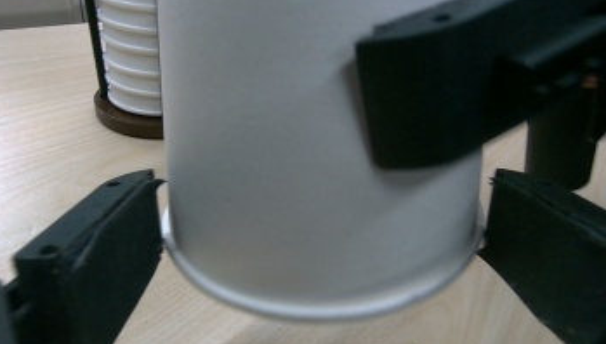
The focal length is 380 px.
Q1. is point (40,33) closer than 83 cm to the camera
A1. yes

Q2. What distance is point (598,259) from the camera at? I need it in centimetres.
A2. 6.4 cm

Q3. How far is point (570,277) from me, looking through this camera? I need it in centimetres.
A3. 6.9 cm

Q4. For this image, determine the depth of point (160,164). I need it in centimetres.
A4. 25.1 cm

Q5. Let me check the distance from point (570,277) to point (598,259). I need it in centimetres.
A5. 0.7 cm

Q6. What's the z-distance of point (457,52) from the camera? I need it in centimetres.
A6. 6.9 cm

